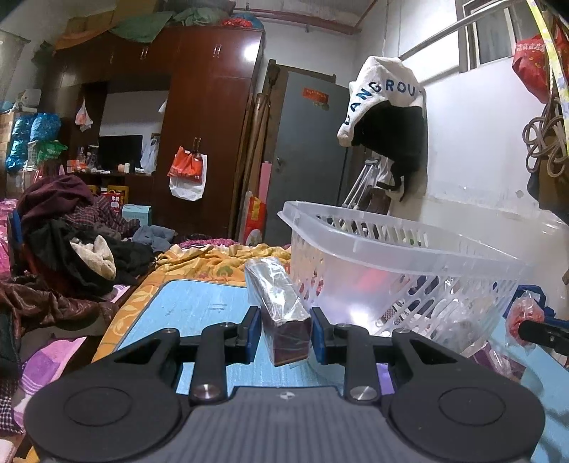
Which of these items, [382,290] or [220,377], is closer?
[220,377]

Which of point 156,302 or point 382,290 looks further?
point 156,302

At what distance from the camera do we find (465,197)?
0.933 meters

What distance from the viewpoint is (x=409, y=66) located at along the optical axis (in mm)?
1319

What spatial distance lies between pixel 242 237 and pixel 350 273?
8.095 ft

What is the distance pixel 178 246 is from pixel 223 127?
145.5 cm

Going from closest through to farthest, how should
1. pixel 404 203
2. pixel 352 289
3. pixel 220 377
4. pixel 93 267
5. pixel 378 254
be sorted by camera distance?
1. pixel 220 377
2. pixel 378 254
3. pixel 352 289
4. pixel 93 267
5. pixel 404 203

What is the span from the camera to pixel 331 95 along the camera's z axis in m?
2.414

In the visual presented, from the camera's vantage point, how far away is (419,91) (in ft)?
3.960

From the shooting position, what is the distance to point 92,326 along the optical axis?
23.66 inches

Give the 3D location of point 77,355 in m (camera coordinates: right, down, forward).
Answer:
(-0.536, 0.265, 0.490)

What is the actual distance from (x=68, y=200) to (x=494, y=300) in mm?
1370

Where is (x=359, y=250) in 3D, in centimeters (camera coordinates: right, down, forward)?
(4.4, -0.1, 15.1)

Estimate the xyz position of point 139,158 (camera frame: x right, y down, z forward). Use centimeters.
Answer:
(-152.4, -99.3, 235.4)

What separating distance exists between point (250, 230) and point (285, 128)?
109.9 centimetres

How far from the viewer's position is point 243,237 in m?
2.589

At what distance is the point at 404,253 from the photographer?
14.8 centimetres

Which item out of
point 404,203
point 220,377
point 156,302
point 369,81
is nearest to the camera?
point 220,377

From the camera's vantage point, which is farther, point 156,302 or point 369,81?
point 369,81

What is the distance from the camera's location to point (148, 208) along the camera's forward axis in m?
2.217

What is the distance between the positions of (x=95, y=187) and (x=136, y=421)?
2.832m

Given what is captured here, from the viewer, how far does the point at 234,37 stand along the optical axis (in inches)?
73.34

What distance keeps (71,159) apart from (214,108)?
5.653ft
